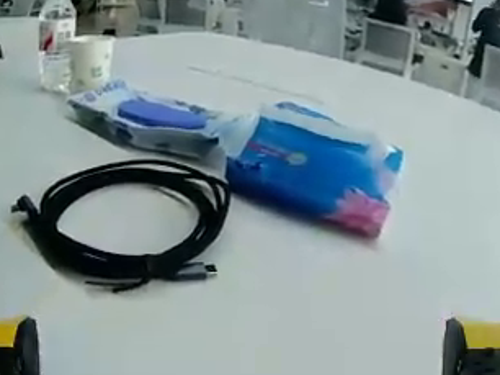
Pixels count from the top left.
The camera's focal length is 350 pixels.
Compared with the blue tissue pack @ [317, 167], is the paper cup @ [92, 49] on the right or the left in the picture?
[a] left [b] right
a
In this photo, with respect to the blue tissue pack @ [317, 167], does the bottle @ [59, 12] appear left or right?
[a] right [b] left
b
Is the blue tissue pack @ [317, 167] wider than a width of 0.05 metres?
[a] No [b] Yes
b
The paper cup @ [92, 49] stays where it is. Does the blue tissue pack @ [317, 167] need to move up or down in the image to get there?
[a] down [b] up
b
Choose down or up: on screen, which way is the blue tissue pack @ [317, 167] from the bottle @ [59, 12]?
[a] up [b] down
b
